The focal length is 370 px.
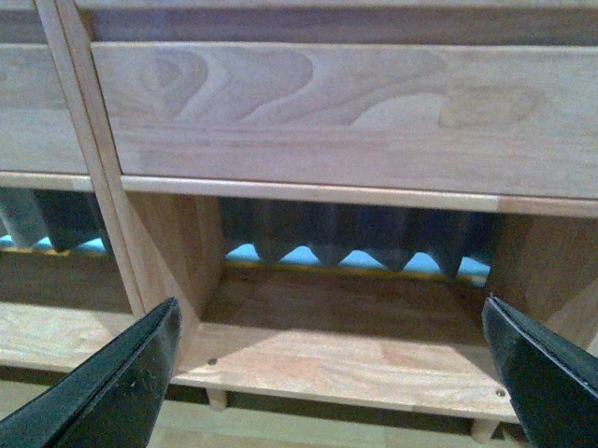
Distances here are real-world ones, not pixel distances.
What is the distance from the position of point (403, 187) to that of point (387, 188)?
0.02 metres

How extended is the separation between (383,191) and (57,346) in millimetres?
610

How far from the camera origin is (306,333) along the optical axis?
26.69 inches

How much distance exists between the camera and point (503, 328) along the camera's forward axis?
0.09 meters

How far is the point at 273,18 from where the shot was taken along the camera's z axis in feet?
1.01

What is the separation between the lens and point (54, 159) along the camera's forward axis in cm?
41.4

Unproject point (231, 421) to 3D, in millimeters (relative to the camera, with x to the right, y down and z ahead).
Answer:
(-128, 366, 699)

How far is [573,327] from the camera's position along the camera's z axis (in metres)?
0.49

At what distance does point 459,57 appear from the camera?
0.998ft

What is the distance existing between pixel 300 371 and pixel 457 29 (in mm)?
518

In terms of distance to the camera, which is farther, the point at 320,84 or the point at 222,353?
the point at 222,353

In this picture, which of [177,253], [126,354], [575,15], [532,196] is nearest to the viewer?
[126,354]

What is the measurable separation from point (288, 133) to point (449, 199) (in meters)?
0.17

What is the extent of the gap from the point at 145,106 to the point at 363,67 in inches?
8.44

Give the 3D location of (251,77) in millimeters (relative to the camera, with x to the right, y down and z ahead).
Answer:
(-43, -137, 336)

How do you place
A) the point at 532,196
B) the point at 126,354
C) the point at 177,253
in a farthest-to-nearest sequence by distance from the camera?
the point at 177,253 → the point at 532,196 → the point at 126,354

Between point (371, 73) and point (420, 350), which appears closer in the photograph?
point (371, 73)

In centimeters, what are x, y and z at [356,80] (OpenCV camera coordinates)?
(5.1, -13.0, 32.6)

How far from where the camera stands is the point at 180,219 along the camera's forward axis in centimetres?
55.4

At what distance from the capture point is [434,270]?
86.1cm

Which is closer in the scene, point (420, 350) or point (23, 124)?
point (23, 124)

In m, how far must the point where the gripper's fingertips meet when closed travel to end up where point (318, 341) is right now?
0.59

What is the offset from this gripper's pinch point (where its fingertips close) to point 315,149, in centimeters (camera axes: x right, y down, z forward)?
(0.8, -9.9, 26.4)

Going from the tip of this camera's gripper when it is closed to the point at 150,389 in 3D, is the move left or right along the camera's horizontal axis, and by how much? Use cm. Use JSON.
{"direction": "left", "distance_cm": 4.2}

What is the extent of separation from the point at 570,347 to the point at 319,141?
304 millimetres

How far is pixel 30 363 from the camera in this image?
23.89 inches

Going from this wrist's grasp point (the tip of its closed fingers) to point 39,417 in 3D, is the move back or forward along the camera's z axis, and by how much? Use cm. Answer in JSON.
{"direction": "back", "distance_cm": 3.9}
